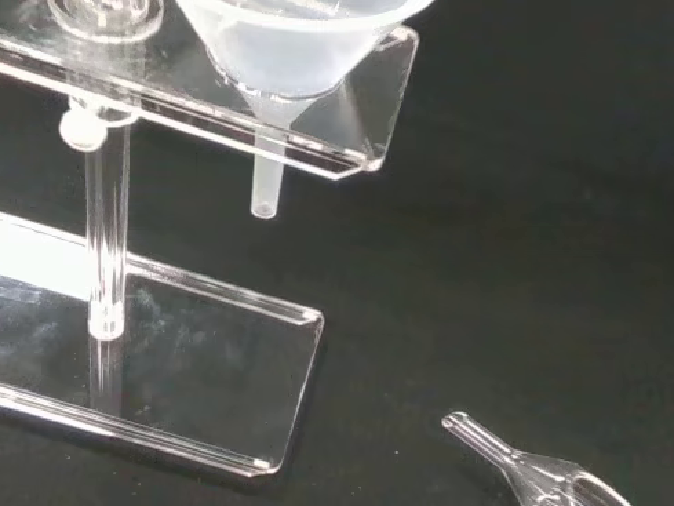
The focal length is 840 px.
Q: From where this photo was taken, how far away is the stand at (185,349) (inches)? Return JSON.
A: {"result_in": 16.3}
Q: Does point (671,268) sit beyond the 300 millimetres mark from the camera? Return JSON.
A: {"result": true}
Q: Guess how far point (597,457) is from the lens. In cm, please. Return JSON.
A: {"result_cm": 42.8}
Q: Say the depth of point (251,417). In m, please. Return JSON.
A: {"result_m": 0.399}
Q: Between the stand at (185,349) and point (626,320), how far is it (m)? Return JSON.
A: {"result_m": 0.258}
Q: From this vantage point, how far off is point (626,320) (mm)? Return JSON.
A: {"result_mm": 495}
